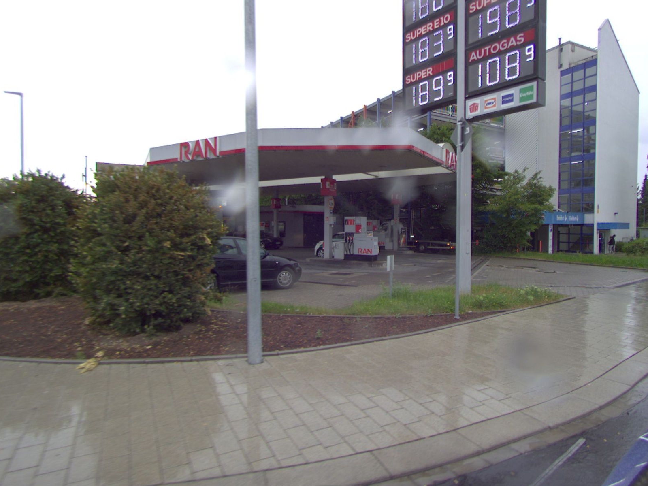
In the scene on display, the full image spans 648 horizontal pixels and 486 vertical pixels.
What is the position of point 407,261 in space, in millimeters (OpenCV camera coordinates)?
(4178, 883, 20001)

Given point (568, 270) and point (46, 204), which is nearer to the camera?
point (46, 204)

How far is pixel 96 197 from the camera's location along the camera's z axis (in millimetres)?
5734

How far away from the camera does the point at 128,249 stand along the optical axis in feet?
17.5

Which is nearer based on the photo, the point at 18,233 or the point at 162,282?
the point at 162,282

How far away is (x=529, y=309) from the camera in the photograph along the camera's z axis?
7.64m

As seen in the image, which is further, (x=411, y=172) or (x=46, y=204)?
(x=411, y=172)

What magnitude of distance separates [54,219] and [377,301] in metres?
6.20

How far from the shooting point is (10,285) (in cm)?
769

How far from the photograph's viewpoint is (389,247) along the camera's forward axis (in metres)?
27.4

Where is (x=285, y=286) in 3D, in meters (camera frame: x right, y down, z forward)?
(-1.06, 1.16, 11.09)

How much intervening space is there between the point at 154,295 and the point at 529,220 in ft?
77.9

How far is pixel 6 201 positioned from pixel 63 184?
37.4 inches

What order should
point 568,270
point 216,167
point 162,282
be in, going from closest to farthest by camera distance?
point 162,282 → point 568,270 → point 216,167

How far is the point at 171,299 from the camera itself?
5349 mm

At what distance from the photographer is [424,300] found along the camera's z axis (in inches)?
289

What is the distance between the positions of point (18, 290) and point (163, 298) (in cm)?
502

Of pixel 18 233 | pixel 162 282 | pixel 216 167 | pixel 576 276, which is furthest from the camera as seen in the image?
pixel 216 167

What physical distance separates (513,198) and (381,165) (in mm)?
9337

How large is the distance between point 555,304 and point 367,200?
2863 cm

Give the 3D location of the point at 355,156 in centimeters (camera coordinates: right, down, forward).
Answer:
(140, -366, 1764)

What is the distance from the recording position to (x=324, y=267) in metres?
17.0

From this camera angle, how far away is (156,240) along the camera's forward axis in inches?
211
